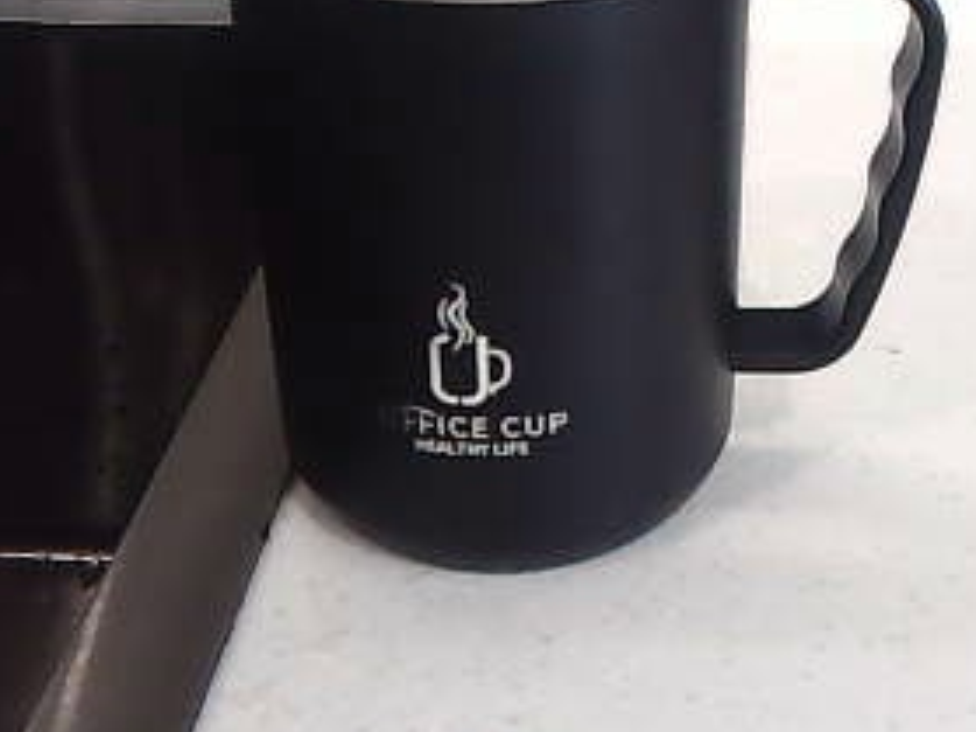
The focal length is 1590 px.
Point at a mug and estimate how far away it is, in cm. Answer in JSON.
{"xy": [484, 1], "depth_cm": 22.7}
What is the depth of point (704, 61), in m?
0.254
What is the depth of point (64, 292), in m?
0.499
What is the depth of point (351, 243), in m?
0.250
